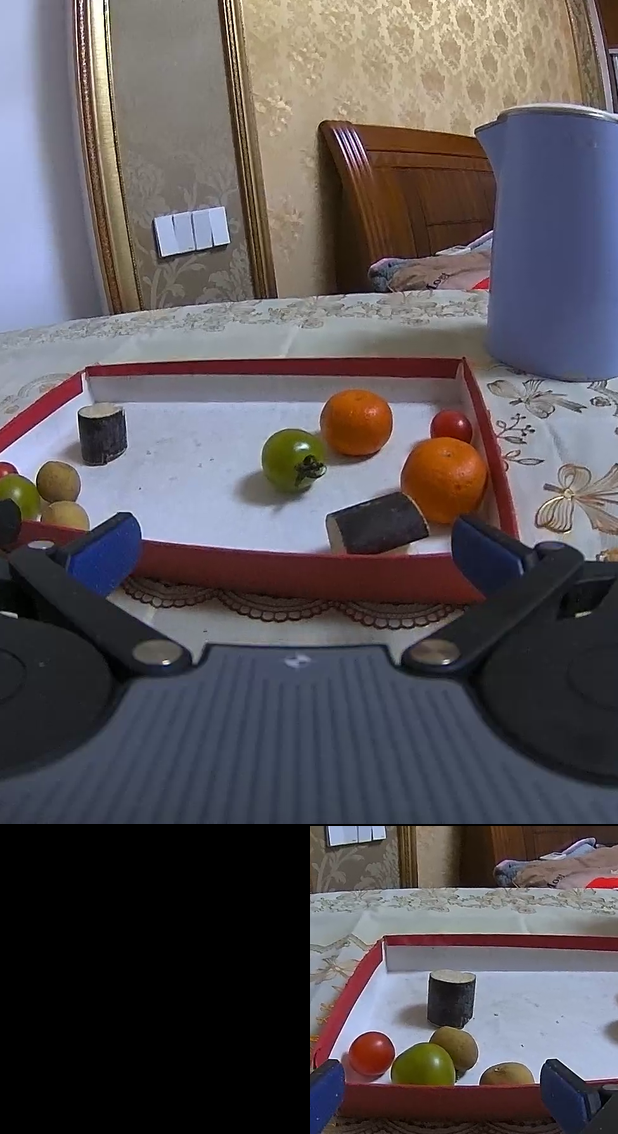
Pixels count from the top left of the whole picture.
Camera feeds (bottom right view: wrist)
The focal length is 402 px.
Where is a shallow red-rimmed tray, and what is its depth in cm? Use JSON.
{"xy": [532, 942], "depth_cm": 35.4}
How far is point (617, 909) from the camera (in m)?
0.565
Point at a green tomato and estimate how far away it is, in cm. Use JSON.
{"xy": [421, 1064], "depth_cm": 20.1}
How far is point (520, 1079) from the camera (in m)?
0.198
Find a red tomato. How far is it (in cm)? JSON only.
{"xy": [372, 1053], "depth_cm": 22.4}
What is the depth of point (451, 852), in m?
1.264
